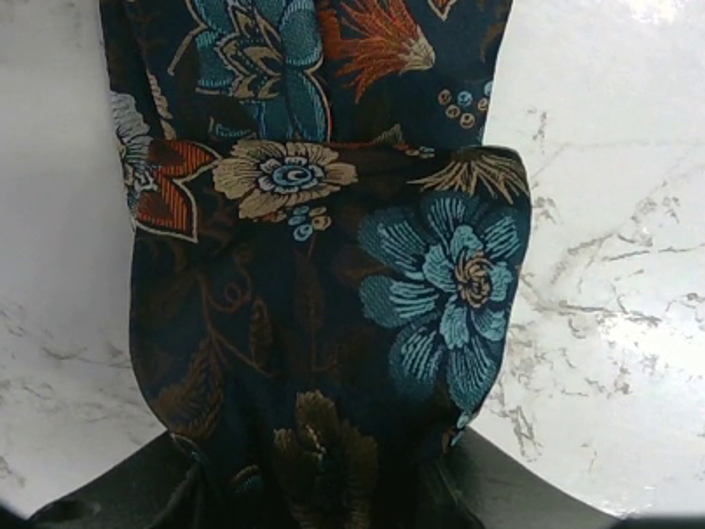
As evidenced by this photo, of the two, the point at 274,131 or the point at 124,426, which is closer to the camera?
the point at 274,131

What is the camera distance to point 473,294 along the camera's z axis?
9.2 centimetres

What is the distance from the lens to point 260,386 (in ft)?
0.29

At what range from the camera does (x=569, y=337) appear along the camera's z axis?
16.9 centimetres

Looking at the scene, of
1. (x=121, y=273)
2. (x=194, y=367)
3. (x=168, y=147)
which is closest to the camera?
(x=194, y=367)

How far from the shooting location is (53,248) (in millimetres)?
139

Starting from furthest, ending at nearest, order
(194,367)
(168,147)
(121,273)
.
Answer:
(121,273), (168,147), (194,367)

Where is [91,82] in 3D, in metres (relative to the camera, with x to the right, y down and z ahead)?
(-0.049, -0.034, 0.129)

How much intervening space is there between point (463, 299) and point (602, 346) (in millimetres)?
94

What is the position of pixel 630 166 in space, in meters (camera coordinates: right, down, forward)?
(0.062, -0.022, 0.154)

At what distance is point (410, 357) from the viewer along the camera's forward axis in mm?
89

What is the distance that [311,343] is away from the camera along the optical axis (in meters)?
0.09

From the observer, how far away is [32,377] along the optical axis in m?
0.15

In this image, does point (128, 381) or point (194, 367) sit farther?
point (128, 381)

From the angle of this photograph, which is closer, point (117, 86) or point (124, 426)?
point (117, 86)

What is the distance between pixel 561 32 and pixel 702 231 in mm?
61

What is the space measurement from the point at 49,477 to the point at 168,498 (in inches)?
3.92

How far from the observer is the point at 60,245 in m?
0.14

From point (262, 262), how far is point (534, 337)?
0.306ft

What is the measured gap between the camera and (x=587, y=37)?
0.14m

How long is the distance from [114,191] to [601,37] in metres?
0.10

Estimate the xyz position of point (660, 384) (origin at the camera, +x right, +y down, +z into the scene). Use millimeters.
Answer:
(80, 32, 179)

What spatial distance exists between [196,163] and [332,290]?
1.56 inches
